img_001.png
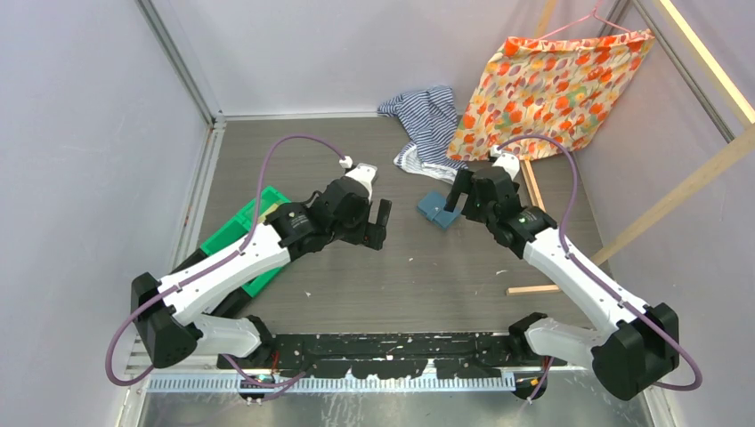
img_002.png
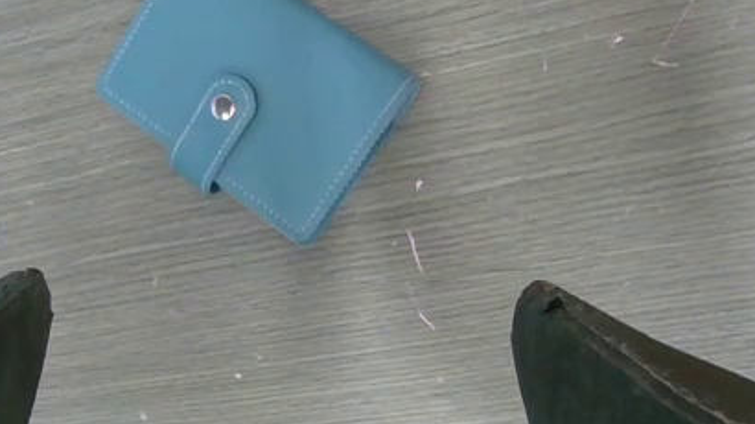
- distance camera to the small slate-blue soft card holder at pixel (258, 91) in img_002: 29 centimeters
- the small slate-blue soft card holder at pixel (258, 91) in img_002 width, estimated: 10 centimeters
